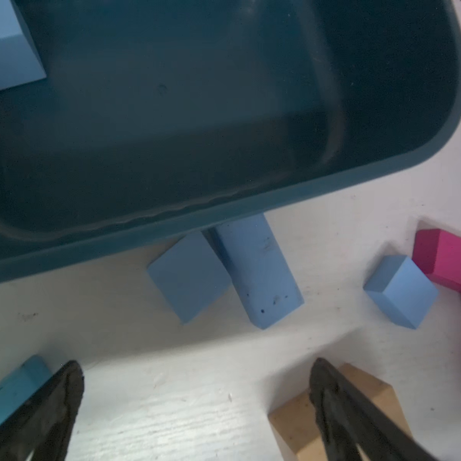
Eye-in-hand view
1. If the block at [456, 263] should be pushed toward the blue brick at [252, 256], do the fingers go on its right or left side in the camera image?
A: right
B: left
A
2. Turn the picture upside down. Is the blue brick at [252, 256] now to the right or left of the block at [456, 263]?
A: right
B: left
A
